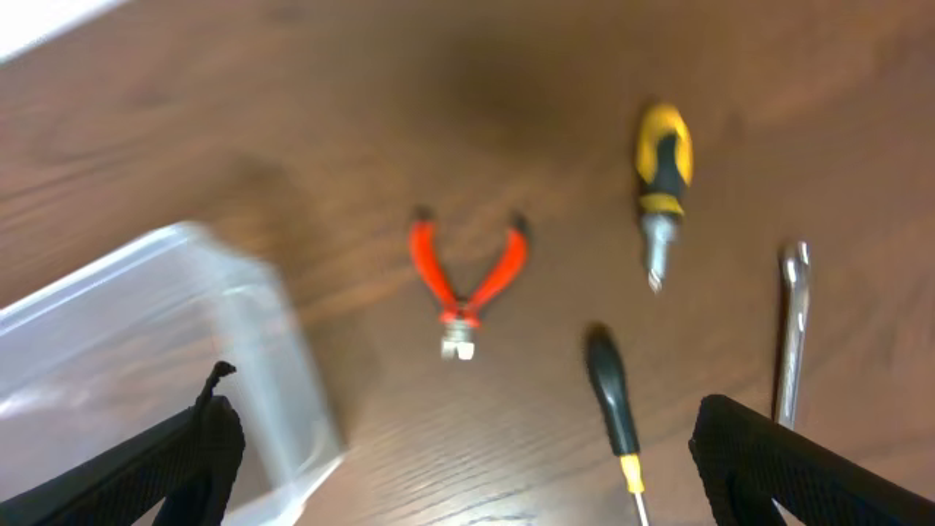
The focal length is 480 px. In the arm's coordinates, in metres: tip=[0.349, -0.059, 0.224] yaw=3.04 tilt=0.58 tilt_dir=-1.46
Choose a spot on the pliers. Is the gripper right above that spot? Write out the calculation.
Pliers: at (459, 309)
Where the gripper would land: (511, 358)
Error right in the picture ≈ -0.037 m
Error up in the picture ≈ 0.034 m
Picture right, in the arm's axes = (cos(yaw), sin(yaw)) = (cos(3.04), sin(3.04)) = (-0.995, 0.101)
Picture up, in the arm's axes = (-sin(yaw), cos(yaw)) = (-0.101, -0.995)
Move = error right * picture right + error up * picture up = -0.037 * (-0.995, 0.101) + 0.034 * (-0.101, -0.995) = (0.033, -0.038) m
Target = tip + move = (0.349, -0.059) + (0.033, -0.038) = (0.382, -0.097) m
Length of the move = sqrt(0.033^2 + (-0.038)^2) = 0.050 m
Lined up (within 0.02 m)? 0.050 >= 0.02, so no
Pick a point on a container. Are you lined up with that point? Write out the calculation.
Container: at (114, 341)
Where the gripper would land: (511, 358)
Error right in the picture ≈ -0.308 m
Error up in the picture ≈ 0.008 m
Picture right, in the arm's axes = (cos(yaw), sin(yaw)) = (cos(3.04), sin(3.04)) = (-0.995, 0.101)
Picture up, in the arm's axes = (-sin(yaw), cos(yaw)) = (-0.101, -0.995)
Move = error right * picture right + error up * picture up = -0.308 * (-0.995, 0.101) + 0.008 * (-0.101, -0.995) = (0.306, -0.039) m
Target = tip + move = (0.349, -0.059) + (0.306, -0.039) = (0.655, -0.098) m
Length of the move = sqrt(0.306^2 + (-0.039)^2) = 0.308 m
Lined up (within 0.02 m)? 0.308 >= 0.02, so no
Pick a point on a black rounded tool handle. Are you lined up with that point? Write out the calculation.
Black rounded tool handle: at (605, 366)
Where the gripper would land: (511, 358)
Error right in the picture ≈ 0.063 m
Error up in the picture ≈ -0.004 m
Picture right, in the arm's axes = (cos(yaw), sin(yaw)) = (cos(3.04), sin(3.04)) = (-0.995, 0.101)
Picture up, in the arm's axes = (-sin(yaw), cos(yaw)) = (-0.101, -0.995)
Move = error right * picture right + error up * picture up = 0.063 * (-0.995, 0.101) + (-0.004) * (-0.101, -0.995) = (-0.062, 0.010) m
Target = tip + move = (0.349, -0.059) + (-0.062, 0.010) = (0.287, -0.049) m
Length of the move = sqrt((-0.062)^2 + 0.010^2) = 0.063 m
Lined up (within 0.02 m)? 0.063 >= 0.02, so no
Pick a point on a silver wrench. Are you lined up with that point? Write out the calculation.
Silver wrench: at (796, 265)
Where the gripper would land: (511, 358)
Error right in the picture ≈ 0.188 m
Error up in the picture ≈ 0.063 m
Picture right, in the arm's axes = (cos(yaw), sin(yaw)) = (cos(3.04), sin(3.04)) = (-0.995, 0.101)
Picture up, in the arm's axes = (-sin(yaw), cos(yaw)) = (-0.101, -0.995)
Move = error right * picture right + error up * picture up = 0.188 * (-0.995, 0.101) + 0.063 * (-0.101, -0.995) = (-0.193, -0.044) m
Target = tip + move = (0.349, -0.059) + (-0.193, -0.044) = (0.156, -0.103) m
Length of the move = sqrt((-0.193)^2 + (-0.044)^2) = 0.198 m
Lined up (within 0.02 m)? 0.198 >= 0.02, so no
